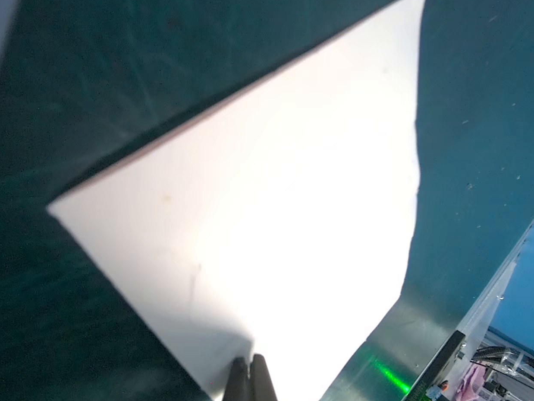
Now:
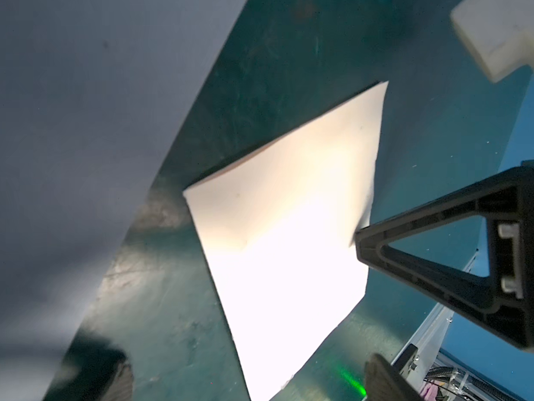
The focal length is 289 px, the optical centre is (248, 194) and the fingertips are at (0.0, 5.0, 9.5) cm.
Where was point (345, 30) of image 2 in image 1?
out of view
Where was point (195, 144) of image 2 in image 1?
[50, 112]
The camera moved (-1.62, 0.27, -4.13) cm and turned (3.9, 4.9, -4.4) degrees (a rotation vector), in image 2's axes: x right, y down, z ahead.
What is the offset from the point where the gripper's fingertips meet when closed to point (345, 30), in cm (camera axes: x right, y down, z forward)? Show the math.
Match in image 1: out of view, so can't triangulate
Depth by eye ≈ 10.3 cm
Right of the camera ≈ 3.5 cm
Down from the camera ≈ -5.5 cm
Offset = (right, down, depth) − fingertips = (3.5, -5.5, 10.3) − (0.0, 5.0, 9.5) = (3.5, -10.5, 0.8) cm
Would closing now pinch that exact spot? no
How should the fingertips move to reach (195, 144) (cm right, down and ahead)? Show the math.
Match in image 1: (50, 112)
Lens distortion: small
Corrected for the turn = (50, 112) rotated by (-3.9, -4.9, 4.4) degrees = (22, 112)
Parallax in x = 22 − 195 = -173 px
Pixels from centre = 22 − 248 = -226 px
Depth = (focal length × move right − pixels from centre × move ahead) ÷ parallax = (289 × (-1.62) − (-226) × (-4.13)) ÷ (-173) = (-468.18 − 933.38) ÷ (-173) = -1401.56 ÷ (-173) = 8.1 cm
Right of the camera = (x − centre x) × depth ÷ focal length = (195 − 248) × 8.1 ÷ 289 = -1.5 cm
Down from the camera = (y − centre y) × depth ÷ focal length = (144 − 194) × 8.1 ÷ 289 = -1.4 cm
Offset = (right, down, depth) − fingertips = (-1.5, -1.4, 8.1) − (0.0, 5.0, 9.5) = (-1.5, -6.4, -1.4) cm
Would closing now pinch that exact spot? no
